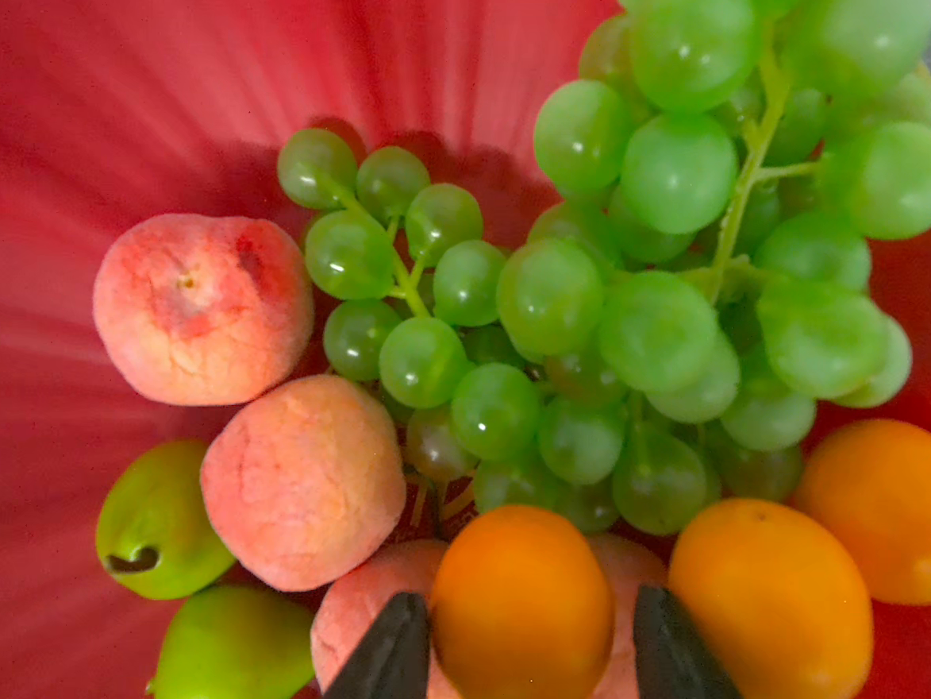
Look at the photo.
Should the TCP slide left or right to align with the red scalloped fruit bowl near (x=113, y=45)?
Left.
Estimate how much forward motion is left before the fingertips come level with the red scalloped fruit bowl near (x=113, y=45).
6.0 cm.
